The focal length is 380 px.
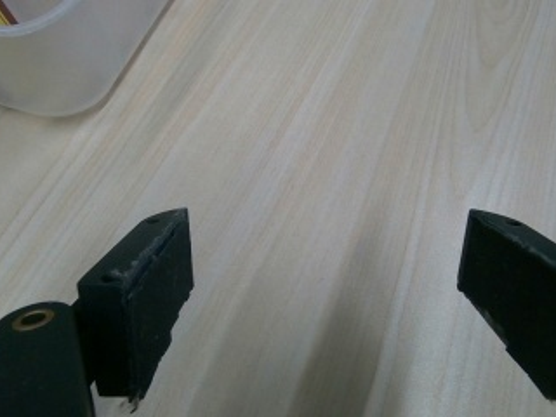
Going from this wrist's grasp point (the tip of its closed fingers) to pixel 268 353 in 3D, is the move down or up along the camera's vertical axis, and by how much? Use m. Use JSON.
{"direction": "down", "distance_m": 0.042}

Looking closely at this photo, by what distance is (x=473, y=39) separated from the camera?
0.198m

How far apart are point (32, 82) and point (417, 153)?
0.153 metres

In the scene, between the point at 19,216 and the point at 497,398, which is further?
the point at 19,216

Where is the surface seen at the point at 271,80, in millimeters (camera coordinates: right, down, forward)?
(-3, -61, 180)

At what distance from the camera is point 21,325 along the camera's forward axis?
6.3cm

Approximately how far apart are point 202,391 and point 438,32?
205 millimetres

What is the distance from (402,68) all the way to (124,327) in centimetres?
17.5

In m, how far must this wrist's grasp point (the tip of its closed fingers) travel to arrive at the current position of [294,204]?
0.041

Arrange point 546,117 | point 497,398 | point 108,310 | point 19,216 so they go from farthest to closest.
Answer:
1. point 546,117
2. point 19,216
3. point 497,398
4. point 108,310

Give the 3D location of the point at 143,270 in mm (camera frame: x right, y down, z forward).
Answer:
(-25, 11, 71)

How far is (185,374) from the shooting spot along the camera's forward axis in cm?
12.5

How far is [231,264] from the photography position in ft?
0.463

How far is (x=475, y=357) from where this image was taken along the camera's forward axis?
12.9cm

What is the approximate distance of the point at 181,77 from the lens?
0.179 m

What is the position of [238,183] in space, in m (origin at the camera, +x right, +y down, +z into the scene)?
(-0.016, -0.010, 0.156)

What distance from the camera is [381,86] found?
18.1cm

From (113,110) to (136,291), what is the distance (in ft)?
0.415

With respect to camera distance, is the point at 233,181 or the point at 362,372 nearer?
the point at 362,372

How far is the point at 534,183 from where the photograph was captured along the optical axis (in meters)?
0.160

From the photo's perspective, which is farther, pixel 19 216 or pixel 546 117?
pixel 546 117

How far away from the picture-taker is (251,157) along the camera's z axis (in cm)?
16.1

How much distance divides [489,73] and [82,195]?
19.9 centimetres

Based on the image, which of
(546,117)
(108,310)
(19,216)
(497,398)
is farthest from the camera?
(546,117)

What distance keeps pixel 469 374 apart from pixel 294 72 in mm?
148

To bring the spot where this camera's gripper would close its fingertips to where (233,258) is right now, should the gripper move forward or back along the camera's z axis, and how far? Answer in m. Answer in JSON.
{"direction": "forward", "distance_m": 0.029}

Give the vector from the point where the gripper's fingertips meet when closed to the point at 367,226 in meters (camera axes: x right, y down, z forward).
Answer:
(0.021, 0.000, 0.036)
